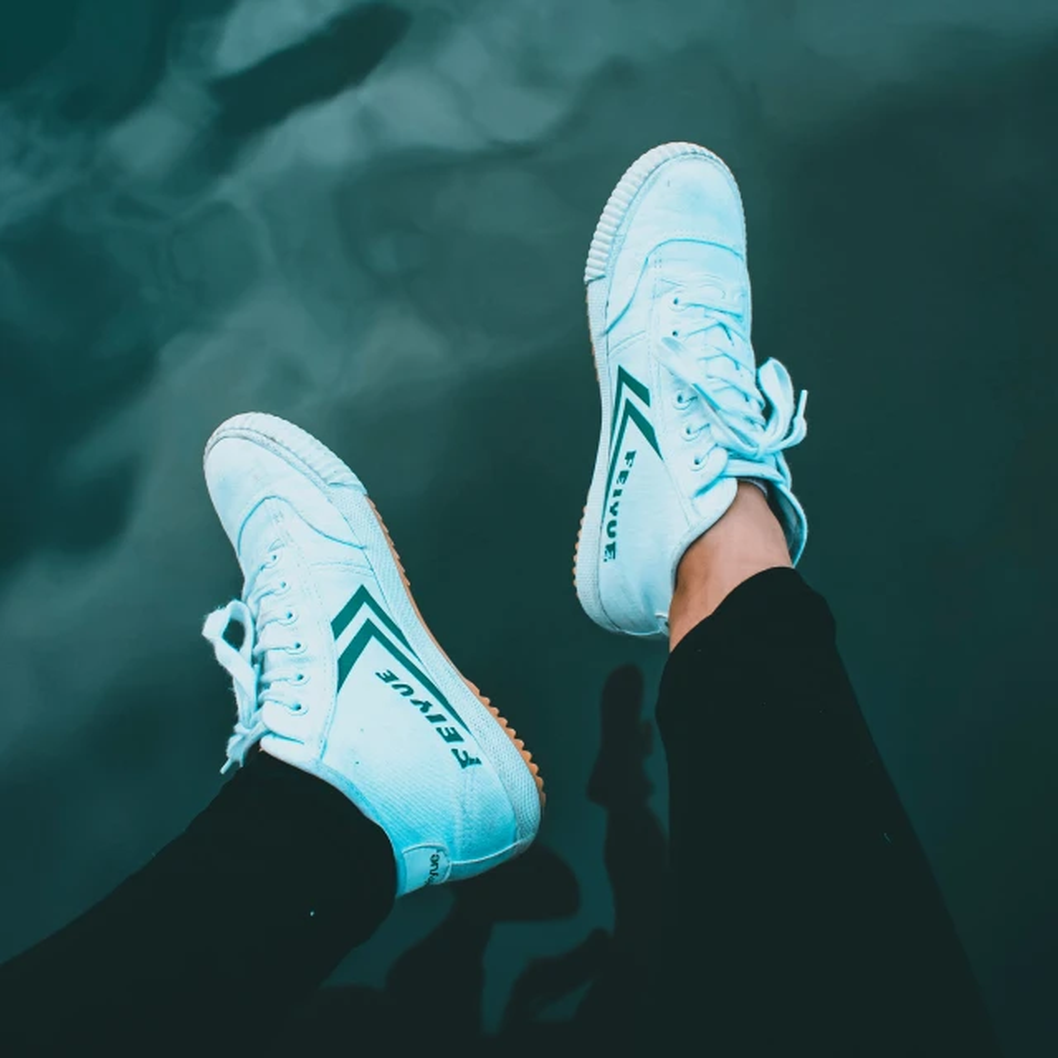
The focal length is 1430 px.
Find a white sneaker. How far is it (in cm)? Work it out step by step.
Position in the image: (673, 386)
Endpoints: (660, 637), (686, 144)
Size in pixels = sqrt((686 - 660)**2 + (637 - 144)**2) = 494 px
True size ~ 23.5 cm
Depth = focal length * true size / size in pixels = 1430 * 23.5 / 494 = 68.0 cm
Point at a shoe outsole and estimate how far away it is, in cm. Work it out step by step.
Position in the image: (600, 271)
Endpoints: (587, 612), (647, 152)
Size in pixels = sqrt((647 - 587)**2 + (612 - 152)**2) = 464 px
True size ~ 22.9 cm
Depth = focal length * true size / size in pixels = 1430 * 22.9 / 464 = 70.6 cm
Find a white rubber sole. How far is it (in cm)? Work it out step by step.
Position in the image: (600, 352)
Endpoints: (584, 610), (640, 157)
Size in pixels = sqrt((640 - 584)**2 + (610 - 157)**2) = 456 px
True size ~ 22.5 cm
Depth = focal length * true size / size in pixels = 1430 * 22.5 / 456 = 70.6 cm
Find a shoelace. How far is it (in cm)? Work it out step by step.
Position in the image: (255, 653)
Endpoints: (240, 766), (273, 546)
Size in pixels = sqrt((273 - 240)**2 + (766 - 546)**2) = 222 px
True size ~ 10.0 cm
Depth = focal length * true size / size in pixels = 1430 * 10.0 / 222 = 64.4 cm
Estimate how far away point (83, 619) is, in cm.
70.1
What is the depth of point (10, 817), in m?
0.669
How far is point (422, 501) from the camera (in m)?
0.707
